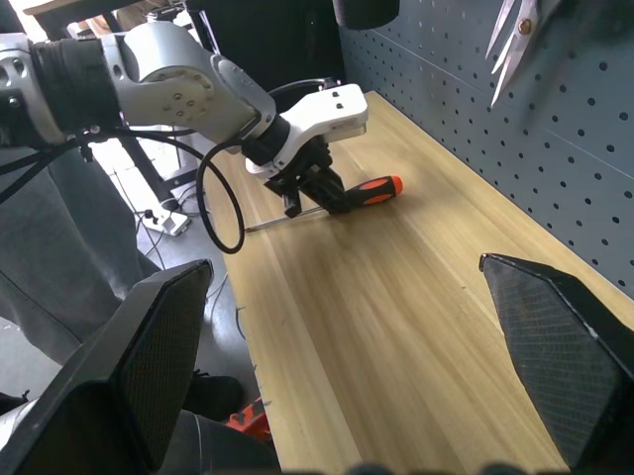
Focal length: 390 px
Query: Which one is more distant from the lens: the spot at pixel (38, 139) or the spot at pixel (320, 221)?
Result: the spot at pixel (320, 221)
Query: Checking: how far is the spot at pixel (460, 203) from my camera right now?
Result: 40.1 centimeters
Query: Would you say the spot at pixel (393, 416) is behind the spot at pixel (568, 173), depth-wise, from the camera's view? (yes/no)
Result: no
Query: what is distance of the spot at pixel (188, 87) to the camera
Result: 27.0 centimeters
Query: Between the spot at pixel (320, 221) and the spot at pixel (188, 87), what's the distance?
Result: 20.0 centimeters
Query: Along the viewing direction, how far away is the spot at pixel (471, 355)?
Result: 29.2 centimeters
